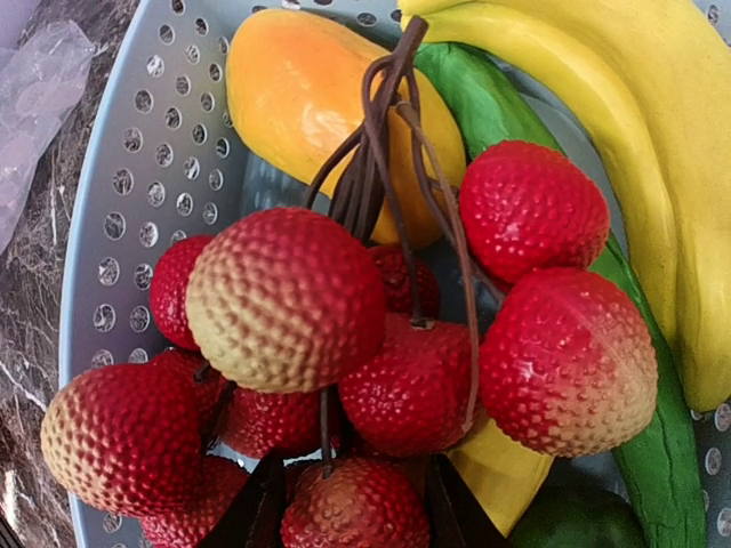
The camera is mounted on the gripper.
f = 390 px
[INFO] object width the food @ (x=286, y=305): 4 centimetres
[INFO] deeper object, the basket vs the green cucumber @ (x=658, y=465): The basket
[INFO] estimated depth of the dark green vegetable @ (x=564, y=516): 9 centimetres
